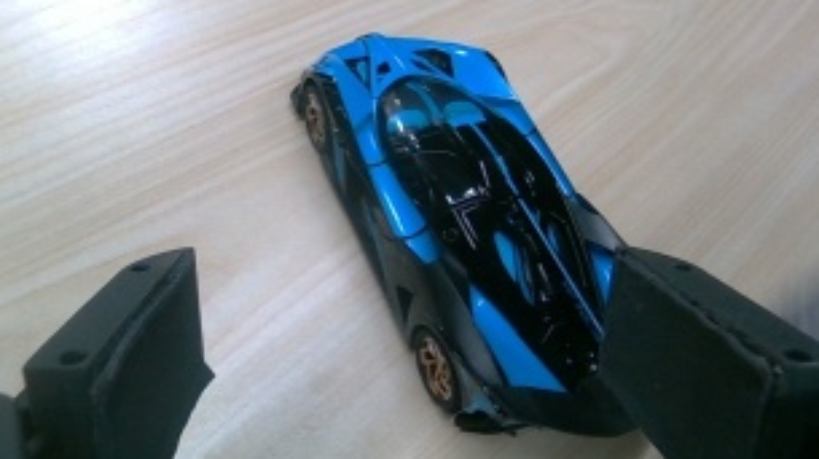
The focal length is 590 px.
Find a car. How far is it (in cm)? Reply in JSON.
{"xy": [490, 245], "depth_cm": 15.4}
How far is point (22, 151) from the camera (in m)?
0.177
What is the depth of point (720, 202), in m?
0.220
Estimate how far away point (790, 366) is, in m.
0.064
